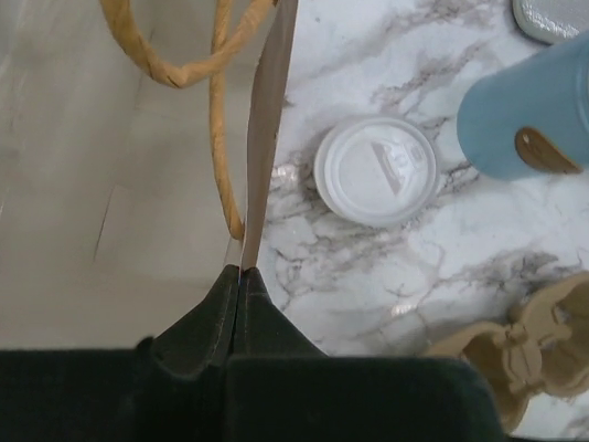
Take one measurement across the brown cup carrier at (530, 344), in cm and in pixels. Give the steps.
True span ≈ 8.5 cm
Edges: (512, 309), (557, 396)
Span in the image = √((557 - 512)² + (396 - 309)²) = 98 px
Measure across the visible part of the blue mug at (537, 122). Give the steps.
True span ≈ 9.1 cm
Edges: (531, 58), (543, 172)
Span in the image = √((543 - 531)² + (172 - 58)²) = 115 px
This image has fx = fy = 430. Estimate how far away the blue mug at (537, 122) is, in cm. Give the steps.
Depth = focal length × true span / span in the image = 430 × 9.1 / 115 = 34.0 cm
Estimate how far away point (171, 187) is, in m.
0.364
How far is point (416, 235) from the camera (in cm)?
41.3
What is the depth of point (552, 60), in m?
0.314
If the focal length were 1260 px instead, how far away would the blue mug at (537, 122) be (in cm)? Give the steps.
Depth = focal length × true span / span in the image = 1260 × 9.1 / 115 = 99.7 cm
